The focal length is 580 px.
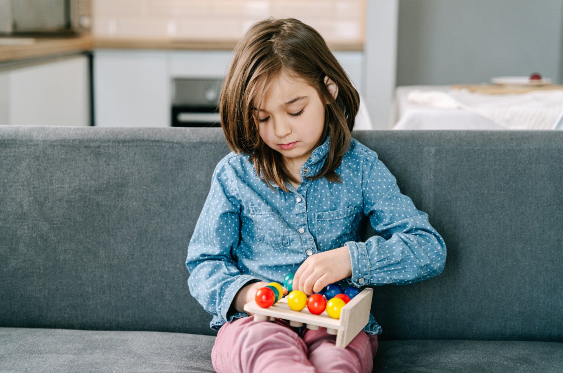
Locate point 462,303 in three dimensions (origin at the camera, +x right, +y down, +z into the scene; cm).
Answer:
(39, 25, 125)

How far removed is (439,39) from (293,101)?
3.33 metres

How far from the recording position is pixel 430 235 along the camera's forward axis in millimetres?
1102

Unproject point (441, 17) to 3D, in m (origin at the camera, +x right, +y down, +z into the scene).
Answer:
(1.12, -1.18, 4.04)

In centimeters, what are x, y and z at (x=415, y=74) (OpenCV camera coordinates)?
(96, -80, 417)

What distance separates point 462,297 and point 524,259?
152mm

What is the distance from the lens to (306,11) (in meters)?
3.70

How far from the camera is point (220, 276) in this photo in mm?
1088

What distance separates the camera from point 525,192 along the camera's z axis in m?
1.23

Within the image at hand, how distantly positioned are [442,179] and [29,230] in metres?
0.91

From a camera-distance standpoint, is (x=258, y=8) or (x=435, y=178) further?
(x=258, y=8)

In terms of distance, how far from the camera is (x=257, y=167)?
3.79 ft

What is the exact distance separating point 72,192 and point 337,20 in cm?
275

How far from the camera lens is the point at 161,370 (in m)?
1.05

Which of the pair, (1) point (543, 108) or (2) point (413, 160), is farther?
(1) point (543, 108)

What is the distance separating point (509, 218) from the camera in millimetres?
1229

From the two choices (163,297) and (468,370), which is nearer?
(468,370)

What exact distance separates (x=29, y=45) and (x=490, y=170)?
7.53 feet

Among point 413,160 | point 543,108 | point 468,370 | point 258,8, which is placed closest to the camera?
point 468,370

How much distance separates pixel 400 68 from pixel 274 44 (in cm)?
328

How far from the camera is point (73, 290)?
1291 mm

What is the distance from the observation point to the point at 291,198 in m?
1.14

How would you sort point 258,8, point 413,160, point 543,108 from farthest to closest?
1. point 258,8
2. point 543,108
3. point 413,160
